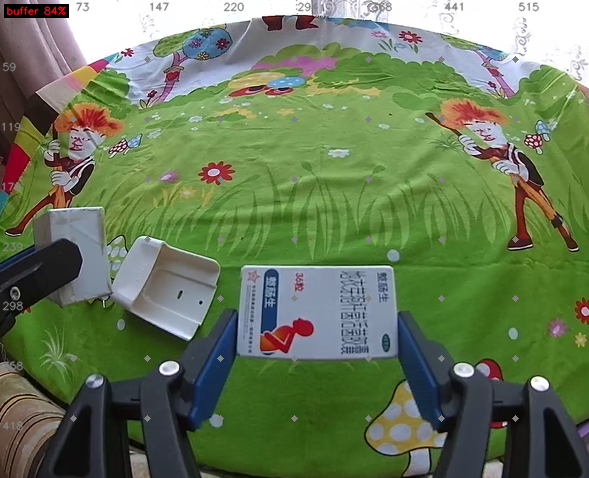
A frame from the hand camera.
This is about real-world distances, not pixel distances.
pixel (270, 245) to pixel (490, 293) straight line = 18.2cm
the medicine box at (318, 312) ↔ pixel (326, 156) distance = 19.8cm
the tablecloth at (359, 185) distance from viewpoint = 24.7cm
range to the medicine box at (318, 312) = 10.9cm
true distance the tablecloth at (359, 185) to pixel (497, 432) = 24.1cm
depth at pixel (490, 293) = 17.8cm
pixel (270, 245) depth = 22.2cm
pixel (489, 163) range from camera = 25.3cm
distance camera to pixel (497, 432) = 12.2cm
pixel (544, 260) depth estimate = 18.4cm
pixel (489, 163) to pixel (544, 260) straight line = 12.9cm
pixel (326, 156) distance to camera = 27.1cm
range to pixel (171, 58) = 42.1cm
